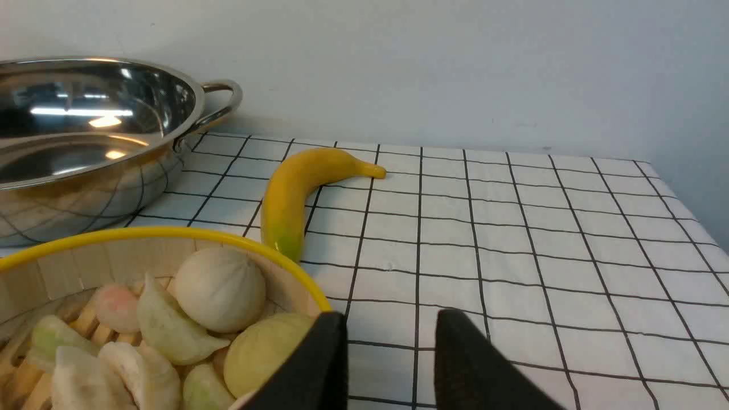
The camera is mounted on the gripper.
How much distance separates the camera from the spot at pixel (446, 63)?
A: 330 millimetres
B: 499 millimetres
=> B: 499 millimetres
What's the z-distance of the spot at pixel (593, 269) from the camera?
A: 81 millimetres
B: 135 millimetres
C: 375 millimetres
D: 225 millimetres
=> C: 375 millimetres
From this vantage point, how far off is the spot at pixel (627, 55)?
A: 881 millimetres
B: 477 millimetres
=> B: 477 millimetres
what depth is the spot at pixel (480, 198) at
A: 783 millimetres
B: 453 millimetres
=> B: 453 millimetres
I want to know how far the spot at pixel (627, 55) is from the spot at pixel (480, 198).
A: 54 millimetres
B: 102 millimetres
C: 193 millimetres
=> C: 193 millimetres
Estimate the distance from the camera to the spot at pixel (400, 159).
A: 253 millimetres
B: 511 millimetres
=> B: 511 millimetres
